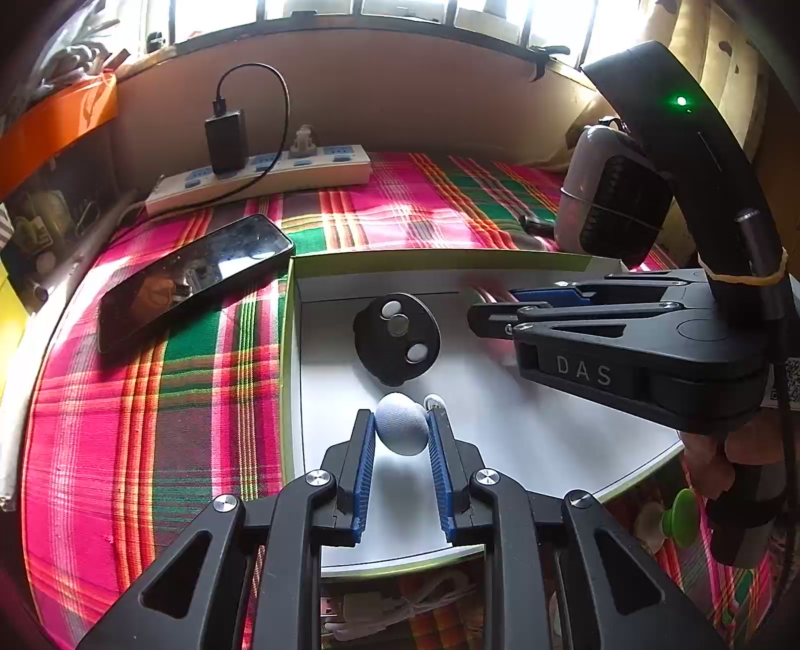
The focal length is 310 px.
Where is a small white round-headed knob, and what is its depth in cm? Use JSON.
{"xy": [401, 423], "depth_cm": 10.9}
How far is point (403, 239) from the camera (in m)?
0.227
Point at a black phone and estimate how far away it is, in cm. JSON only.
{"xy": [195, 275], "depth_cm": 17.3}
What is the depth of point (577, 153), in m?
0.190
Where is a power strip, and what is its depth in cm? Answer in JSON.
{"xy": [287, 172], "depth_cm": 26.0}
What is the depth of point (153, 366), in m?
0.139
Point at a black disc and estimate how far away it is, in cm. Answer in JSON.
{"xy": [398, 338], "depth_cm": 14.7}
